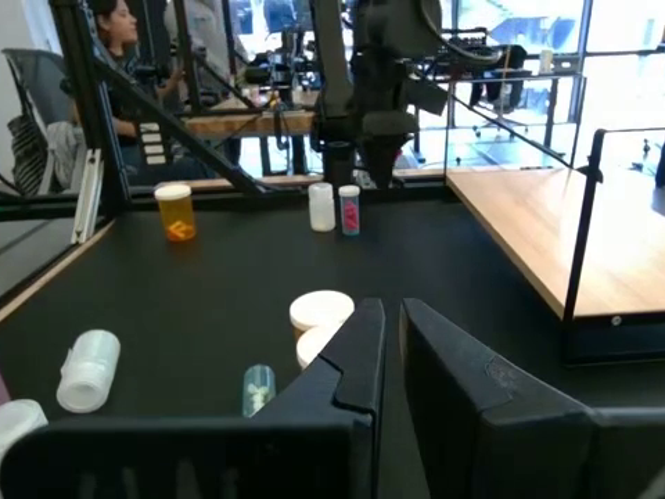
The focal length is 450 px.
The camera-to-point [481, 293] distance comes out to 464 mm.
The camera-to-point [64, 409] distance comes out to 351 mm.
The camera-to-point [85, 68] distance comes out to 633 mm.
